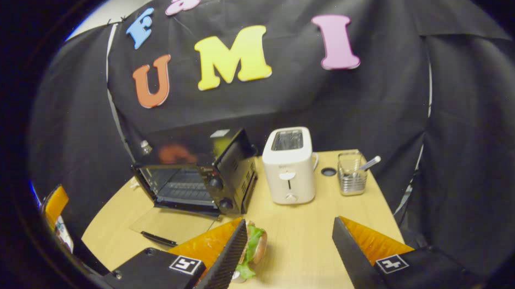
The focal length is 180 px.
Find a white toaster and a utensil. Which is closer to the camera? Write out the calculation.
White toaster: pixel (290, 165), depth ≈ 42.6 cm
Utensil: pixel (354, 173), depth ≈ 47.6 cm
Compare the depths: 42.6 < 47.6
Answer: white toaster
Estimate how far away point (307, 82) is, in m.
0.700
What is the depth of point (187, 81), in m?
0.721
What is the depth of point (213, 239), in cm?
10.1
